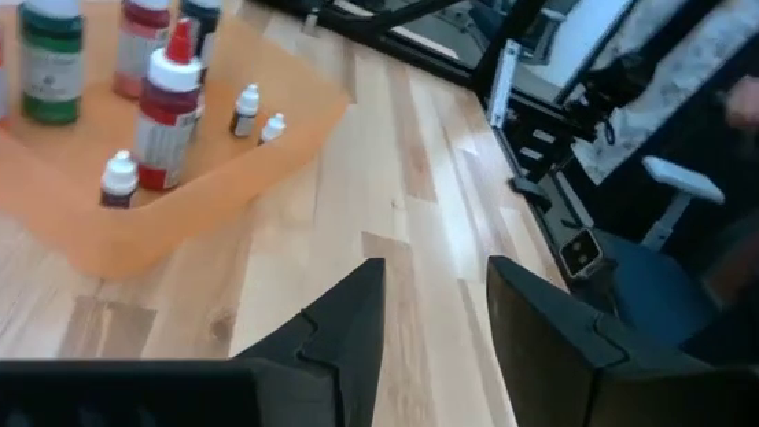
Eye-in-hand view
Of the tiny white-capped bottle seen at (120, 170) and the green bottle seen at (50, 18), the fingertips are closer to the tiny white-capped bottle.
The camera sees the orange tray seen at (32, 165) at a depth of 230 mm.
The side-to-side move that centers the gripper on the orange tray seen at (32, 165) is 203 mm left.
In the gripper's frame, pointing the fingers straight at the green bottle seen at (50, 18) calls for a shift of 230 mm left and 70 mm up.
